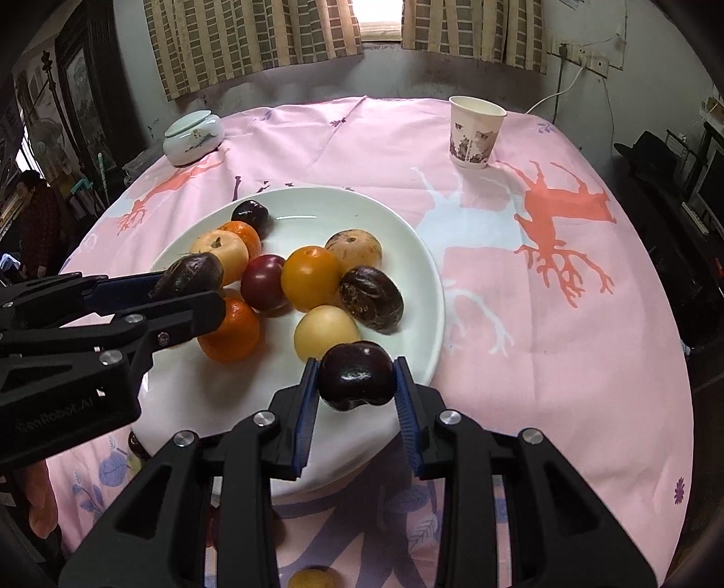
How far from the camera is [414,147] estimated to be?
0.34m

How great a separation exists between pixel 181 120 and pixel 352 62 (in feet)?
2.25

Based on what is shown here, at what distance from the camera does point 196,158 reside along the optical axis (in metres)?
0.43

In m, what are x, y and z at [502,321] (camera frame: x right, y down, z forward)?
(0.104, 0.018, 0.181)

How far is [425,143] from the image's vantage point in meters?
0.35

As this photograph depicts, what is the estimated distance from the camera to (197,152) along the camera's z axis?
0.42m

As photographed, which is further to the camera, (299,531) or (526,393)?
(526,393)

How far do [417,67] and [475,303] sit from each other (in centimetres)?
97.2

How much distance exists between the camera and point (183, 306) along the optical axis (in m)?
0.10

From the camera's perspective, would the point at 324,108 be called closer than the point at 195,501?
No

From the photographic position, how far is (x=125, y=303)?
108 mm

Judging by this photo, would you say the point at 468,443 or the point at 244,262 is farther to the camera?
the point at 244,262

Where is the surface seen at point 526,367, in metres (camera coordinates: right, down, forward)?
(0.112, 0.048, 0.158)

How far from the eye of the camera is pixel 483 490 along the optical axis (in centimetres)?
4.7

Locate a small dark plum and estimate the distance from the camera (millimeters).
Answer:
(355,377), 103 millimeters

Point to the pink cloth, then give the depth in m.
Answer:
(520,316), 0.180 m

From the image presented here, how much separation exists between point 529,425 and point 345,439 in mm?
113

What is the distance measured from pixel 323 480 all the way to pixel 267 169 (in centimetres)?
37.6

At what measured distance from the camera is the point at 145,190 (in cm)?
40.2
